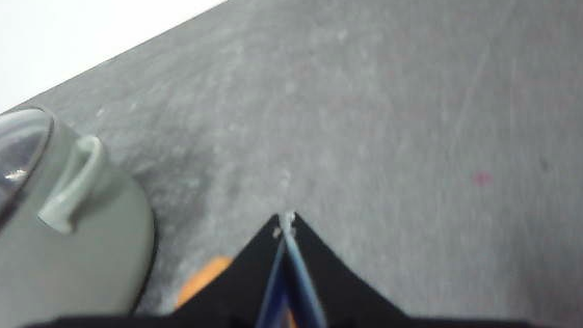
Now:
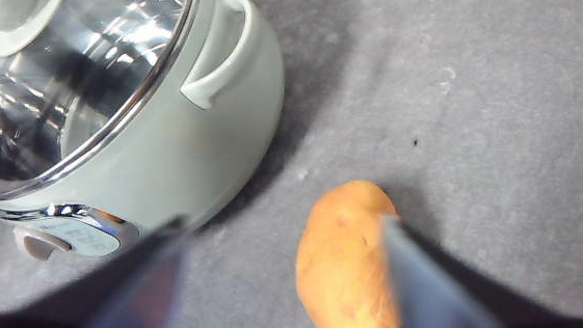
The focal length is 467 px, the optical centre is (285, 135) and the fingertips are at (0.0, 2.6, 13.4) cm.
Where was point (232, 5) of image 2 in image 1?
[84, 147]
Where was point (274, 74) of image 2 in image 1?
[140, 212]
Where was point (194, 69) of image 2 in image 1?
[51, 198]
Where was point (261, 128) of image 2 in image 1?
[132, 264]
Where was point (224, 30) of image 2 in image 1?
[79, 166]
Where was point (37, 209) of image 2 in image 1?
out of view
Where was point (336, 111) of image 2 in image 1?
[203, 234]
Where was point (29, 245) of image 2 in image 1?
out of view
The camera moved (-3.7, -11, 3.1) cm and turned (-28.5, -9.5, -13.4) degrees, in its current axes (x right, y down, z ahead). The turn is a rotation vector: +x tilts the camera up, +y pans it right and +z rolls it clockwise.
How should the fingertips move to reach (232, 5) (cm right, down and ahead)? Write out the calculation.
In image 1: (84, 147)
Lens distortion: small
Corrected for the turn = (84, 147) rotated by (28.5, 9.5, 13.4) degrees = (181, -140)
Parallax in y = -140 - 5 = -145 px
Pixels from centre = -140 - 135 = -275 px
Depth = (focal length * move down - pixels from centre * move ahead) / parallax = (467 * (-11) - (-275) * 3.1) / (-145) = (-5137 - (-852.5)) / (-145) = -4284.5 / (-145) = 29.5 cm
Right of the camera = (x - centre x) * depth / focal length = (232 - 285) * 29.5 / 467 = -3.3 cm
Down from the camera = (y - centre y) * depth / focal length = (5 - 135) * 29.5 / 467 = -8.2 cm
Offset = (right, down, depth) - fingertips = (-3.3, -8.2, 29.5) - (0.0, 2.6, 13.4) = (-3.3, -10.8, 16.1) cm
If I closed now, would that point be between the fingertips? no
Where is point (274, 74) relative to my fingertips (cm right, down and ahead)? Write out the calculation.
In image 1: (140, 212)
Lens distortion: small
Corrected for the turn = (140, 212) rotated by (28.5, 9.5, 13.4) degrees = (230, -52)
Parallax in y = -52 - 74 = -126 px
Pixels from centre = -52 - 135 = -187 px
Depth = (focal length * move down - pixels from centre * move ahead) / parallax = (467 * (-11) - (-187) * 3.1) / (-126) = (-5137 - (-579.7)) / (-126) = -4557.3 / (-126) = 36.2 cm
Right of the camera = (x - centre x) * depth / focal length = (274 - 285) * 36.2 / 467 = -0.9 cm
Down from the camera = (y - centre y) * depth / focal length = (74 - 135) * 36.2 / 467 = -4.7 cm
Offset = (right, down, depth) - fingertips = (-0.9, -4.7, 36.2) - (0.0, 2.6, 13.4) = (-0.9, -7.3, 22.8) cm
If I closed now, would that point be between the fingertips? no
